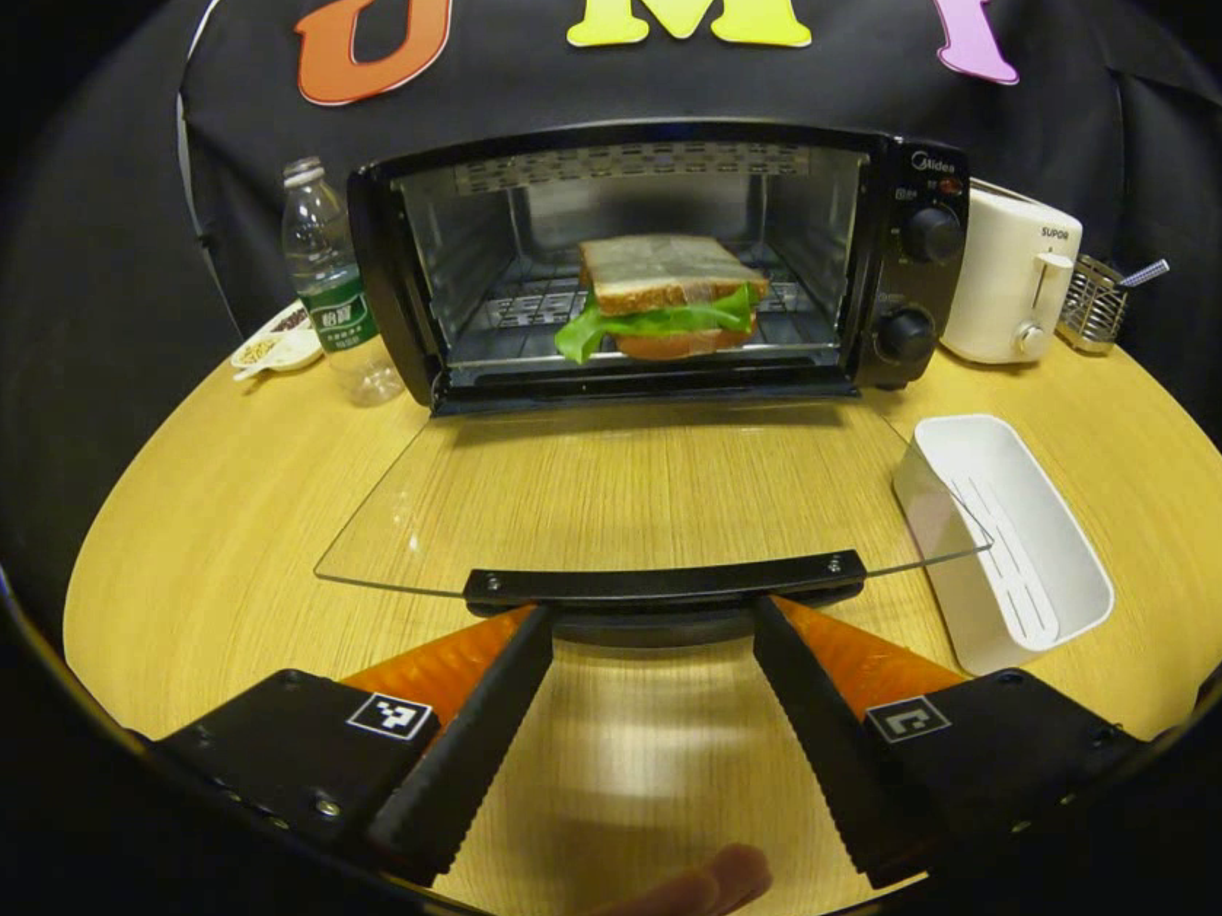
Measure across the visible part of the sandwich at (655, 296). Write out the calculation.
Actual size ≈ 9.4 cm
Edge pixels: (588, 298), (764, 295)
Apparent size = √((764 - 588)² + (298 - 295)²) = 176 px
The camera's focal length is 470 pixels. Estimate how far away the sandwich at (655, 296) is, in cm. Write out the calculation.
Depth = focal length × actual size / apparent size = 470 × 9.4 / 176 = 25.1 cm
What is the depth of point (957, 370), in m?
0.312
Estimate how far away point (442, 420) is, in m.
0.294
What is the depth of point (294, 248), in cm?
22.1
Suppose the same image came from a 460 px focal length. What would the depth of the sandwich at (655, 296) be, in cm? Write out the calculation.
Depth = focal length × actual size / apparent size = 460 × 9.4 / 176 = 24.6 cm
